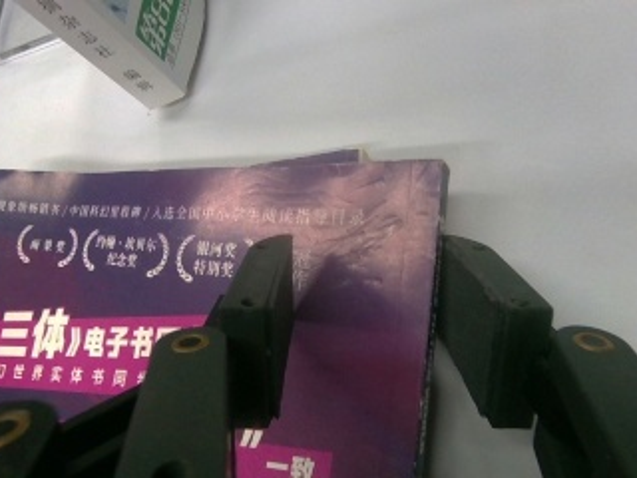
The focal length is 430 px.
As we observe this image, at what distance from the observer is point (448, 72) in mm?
121

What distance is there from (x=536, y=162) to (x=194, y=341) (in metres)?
0.089

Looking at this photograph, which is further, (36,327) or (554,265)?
(36,327)

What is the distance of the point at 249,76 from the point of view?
0.510ft

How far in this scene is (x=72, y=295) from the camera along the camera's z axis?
146 mm

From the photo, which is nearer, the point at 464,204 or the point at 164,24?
the point at 464,204

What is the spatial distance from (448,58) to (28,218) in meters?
0.157

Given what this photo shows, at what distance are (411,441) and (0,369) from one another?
137mm

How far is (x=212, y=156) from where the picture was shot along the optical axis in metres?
0.155

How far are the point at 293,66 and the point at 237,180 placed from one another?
46 millimetres

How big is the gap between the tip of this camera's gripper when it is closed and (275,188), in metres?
0.032

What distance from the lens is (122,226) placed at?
0.146m

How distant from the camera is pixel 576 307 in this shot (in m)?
0.095

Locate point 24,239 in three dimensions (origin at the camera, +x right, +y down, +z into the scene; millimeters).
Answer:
(-108, 0, 161)

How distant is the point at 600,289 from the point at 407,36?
88mm

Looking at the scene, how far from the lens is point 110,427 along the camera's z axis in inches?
2.51

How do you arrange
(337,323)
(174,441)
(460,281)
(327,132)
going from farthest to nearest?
(327,132), (337,323), (460,281), (174,441)

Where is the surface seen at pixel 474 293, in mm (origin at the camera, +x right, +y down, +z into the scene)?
(27, 10, 75)

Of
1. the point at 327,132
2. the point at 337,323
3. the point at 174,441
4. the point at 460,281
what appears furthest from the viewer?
the point at 327,132

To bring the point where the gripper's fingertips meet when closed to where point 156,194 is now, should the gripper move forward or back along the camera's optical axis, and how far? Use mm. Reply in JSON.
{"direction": "forward", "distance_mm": 30}

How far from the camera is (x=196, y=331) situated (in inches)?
2.81

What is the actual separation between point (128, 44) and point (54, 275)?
8.0 centimetres

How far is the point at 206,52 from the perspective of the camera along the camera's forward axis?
16.9 centimetres

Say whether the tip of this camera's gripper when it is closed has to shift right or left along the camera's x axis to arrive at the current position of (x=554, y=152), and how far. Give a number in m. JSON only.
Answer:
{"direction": "right", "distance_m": 0.046}

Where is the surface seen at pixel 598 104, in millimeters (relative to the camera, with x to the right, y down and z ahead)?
(67, -32, 102)

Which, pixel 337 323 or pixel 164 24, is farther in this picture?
pixel 164 24

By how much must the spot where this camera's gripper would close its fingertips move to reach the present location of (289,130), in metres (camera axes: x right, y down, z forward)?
(-0.021, -0.042, 0.030)
